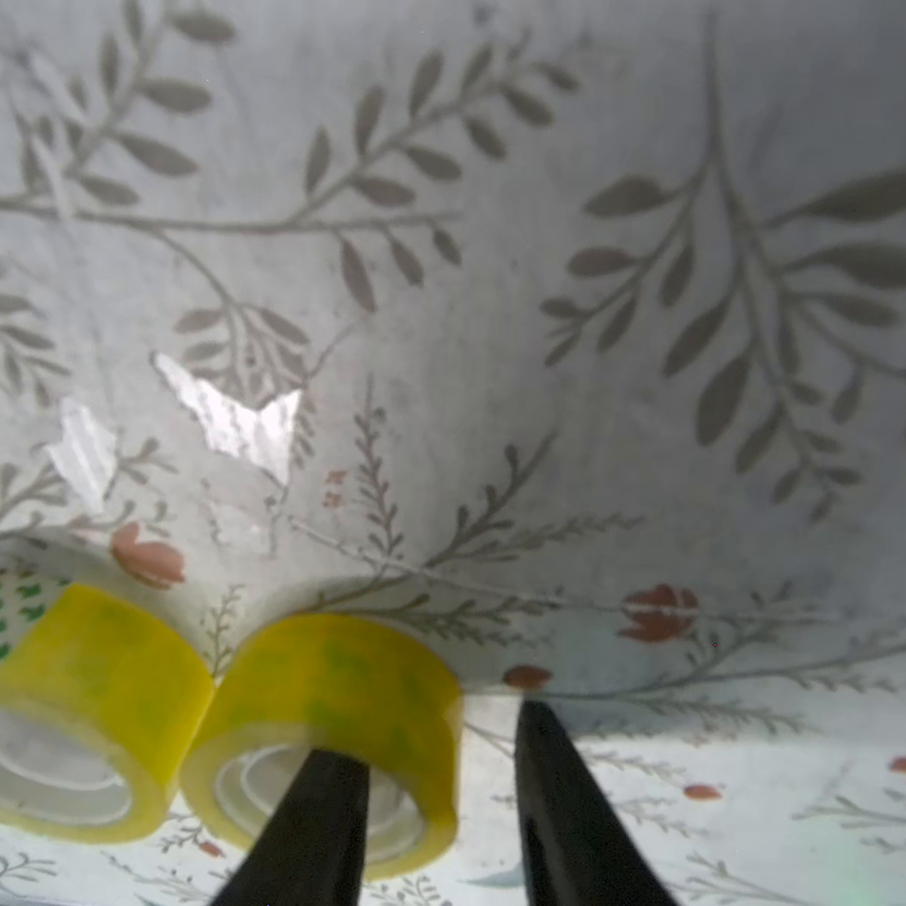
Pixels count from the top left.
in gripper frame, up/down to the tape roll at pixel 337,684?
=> 0.8 inches up
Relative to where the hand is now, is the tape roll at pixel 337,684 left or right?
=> Left
